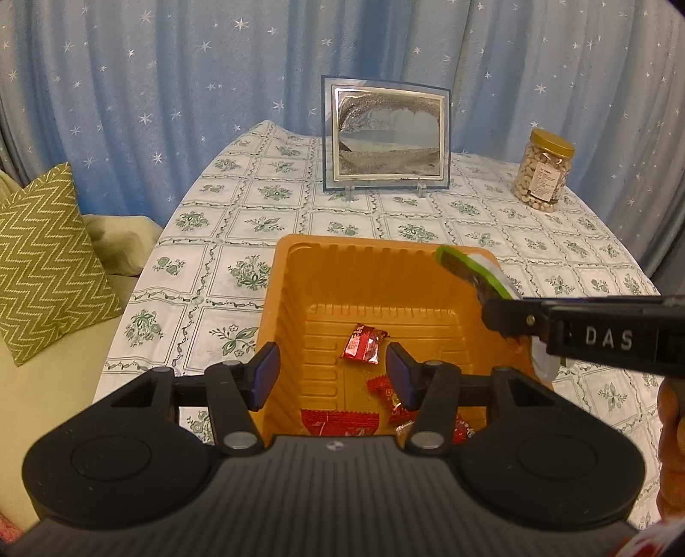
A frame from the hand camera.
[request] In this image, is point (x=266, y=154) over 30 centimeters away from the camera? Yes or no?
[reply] Yes
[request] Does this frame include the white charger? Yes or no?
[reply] No
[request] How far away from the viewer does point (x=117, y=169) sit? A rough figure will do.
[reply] Looks like 76 centimeters.
